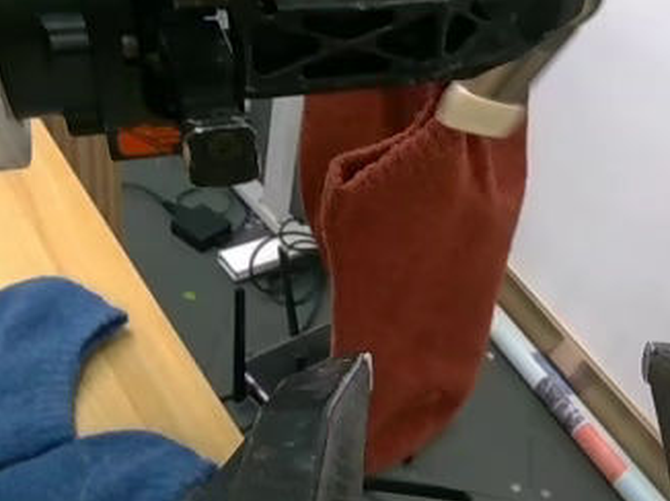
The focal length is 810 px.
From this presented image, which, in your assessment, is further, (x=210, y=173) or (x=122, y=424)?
(x=122, y=424)

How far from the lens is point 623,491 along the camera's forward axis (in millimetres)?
1058

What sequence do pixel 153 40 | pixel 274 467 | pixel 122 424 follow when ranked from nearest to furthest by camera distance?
pixel 274 467 → pixel 153 40 → pixel 122 424

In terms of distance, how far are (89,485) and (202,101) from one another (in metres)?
0.213

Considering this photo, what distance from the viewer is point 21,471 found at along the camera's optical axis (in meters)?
0.320

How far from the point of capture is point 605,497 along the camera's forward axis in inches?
42.17

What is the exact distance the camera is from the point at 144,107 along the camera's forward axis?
0.164 meters

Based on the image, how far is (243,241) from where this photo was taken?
1.322 metres

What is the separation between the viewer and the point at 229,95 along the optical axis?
0.155 m

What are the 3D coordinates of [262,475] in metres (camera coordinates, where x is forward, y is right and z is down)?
(0.073, -0.006, 0.020)

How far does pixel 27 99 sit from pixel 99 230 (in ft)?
0.978

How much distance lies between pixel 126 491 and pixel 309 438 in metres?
0.262

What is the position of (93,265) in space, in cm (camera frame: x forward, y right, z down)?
(42.6, -12.1, 0.8)

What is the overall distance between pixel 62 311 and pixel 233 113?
9.85 inches

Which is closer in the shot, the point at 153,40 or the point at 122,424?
the point at 153,40

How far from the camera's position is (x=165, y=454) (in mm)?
327

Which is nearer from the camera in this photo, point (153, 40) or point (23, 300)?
point (153, 40)

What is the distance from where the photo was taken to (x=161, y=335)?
0.389 meters

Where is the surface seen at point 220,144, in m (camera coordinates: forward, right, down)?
(0.157, -0.021, -0.020)

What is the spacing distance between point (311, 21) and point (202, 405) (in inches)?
9.38

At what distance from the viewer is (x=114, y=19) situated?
5.91 inches

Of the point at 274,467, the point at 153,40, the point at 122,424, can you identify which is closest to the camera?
the point at 274,467

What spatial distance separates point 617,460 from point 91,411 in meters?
0.902
